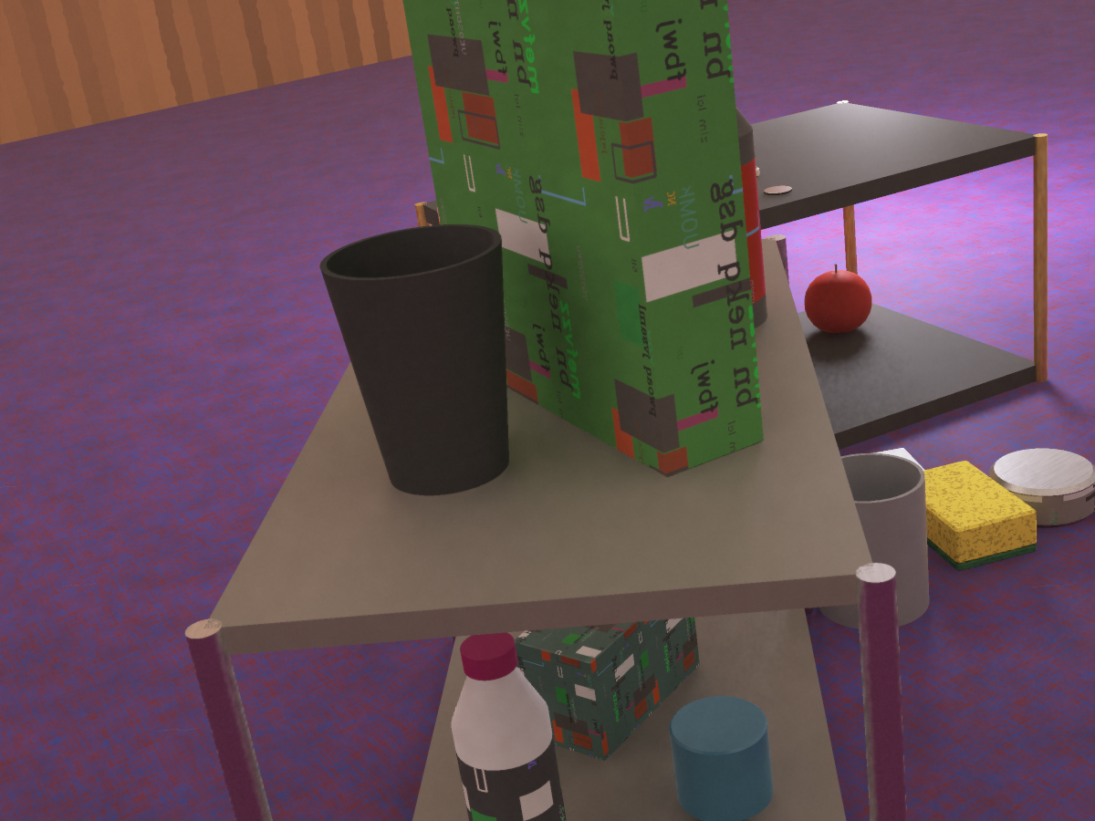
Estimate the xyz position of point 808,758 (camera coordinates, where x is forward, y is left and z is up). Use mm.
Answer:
(881, -164, -219)

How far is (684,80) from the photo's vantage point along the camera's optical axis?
0.577m

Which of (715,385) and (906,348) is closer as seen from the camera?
(715,385)

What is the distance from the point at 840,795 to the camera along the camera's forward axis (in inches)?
33.21

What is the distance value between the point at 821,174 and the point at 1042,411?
1.029 feet

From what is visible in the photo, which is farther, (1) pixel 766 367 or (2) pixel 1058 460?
(2) pixel 1058 460

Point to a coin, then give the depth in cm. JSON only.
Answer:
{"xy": [777, 190], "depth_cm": 124.7}

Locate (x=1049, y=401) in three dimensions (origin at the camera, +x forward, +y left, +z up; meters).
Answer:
(1.353, -0.486, 0.008)

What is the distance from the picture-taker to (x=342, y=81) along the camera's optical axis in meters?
3.993

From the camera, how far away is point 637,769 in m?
0.894

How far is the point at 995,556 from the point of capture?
109.1 cm

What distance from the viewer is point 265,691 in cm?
106.2

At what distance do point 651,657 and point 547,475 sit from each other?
0.325 meters

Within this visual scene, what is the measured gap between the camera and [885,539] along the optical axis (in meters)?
1.000

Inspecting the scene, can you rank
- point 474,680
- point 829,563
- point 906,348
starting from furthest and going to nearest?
point 906,348 → point 474,680 → point 829,563

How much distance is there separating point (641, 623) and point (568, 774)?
0.107 metres

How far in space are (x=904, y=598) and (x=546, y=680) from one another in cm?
28.7

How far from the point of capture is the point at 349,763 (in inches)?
37.95

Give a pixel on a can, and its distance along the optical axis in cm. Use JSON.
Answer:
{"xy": [1049, 483], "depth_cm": 112.6}
